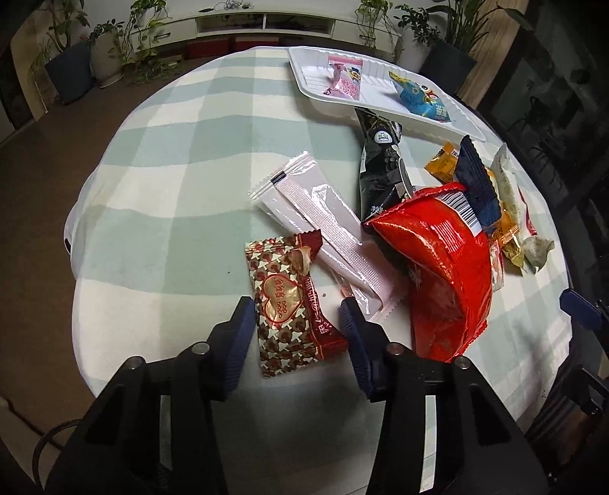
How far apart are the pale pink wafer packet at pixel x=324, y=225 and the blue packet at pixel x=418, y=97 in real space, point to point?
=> About 0.258 m.
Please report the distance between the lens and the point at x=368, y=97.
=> About 0.259 m.
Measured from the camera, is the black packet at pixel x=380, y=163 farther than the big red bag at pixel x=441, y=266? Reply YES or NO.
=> YES.
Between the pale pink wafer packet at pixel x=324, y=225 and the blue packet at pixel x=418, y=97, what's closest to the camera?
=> The pale pink wafer packet.
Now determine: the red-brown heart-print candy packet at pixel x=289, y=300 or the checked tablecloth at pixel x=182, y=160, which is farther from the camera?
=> The checked tablecloth.
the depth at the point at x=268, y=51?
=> About 0.300 m.
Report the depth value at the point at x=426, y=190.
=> About 0.118 m.
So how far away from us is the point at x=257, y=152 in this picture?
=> About 0.168 m.
